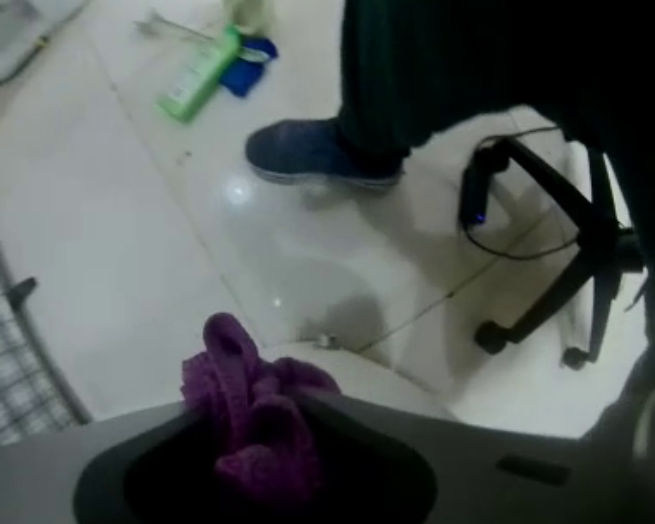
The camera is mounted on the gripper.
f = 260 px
Query: What is the Euclidean distance between the bunched purple cloth located at <244, 387> and the spot at <286, 69> in inches? No need to be exact. Use a full sentence.
Result: The distance from the bunched purple cloth located at <244, 387> to the spot at <286, 69> is 25 inches.
Query: i need the depth for the green bottle located at <198, 85>
Report lengths in inches. No need to be exact. Use a full sentence.
Result: The green bottle located at <198, 85> has a depth from the camera of 18 inches.
Query: What's the 3D distance the spot at <318, 114> to the green bottle located at <198, 85> in inches? No need to be exact. Use a full sentence.
Result: The straight-line distance between the spot at <318, 114> and the green bottle located at <198, 85> is 11 inches.
